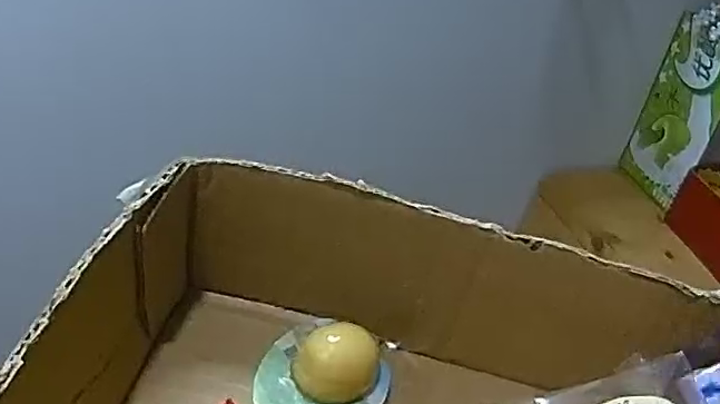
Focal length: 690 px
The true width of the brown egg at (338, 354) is 28 millimetres.
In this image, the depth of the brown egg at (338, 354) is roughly 221 millimetres.
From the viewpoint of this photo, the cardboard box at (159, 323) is 239 millimetres away.
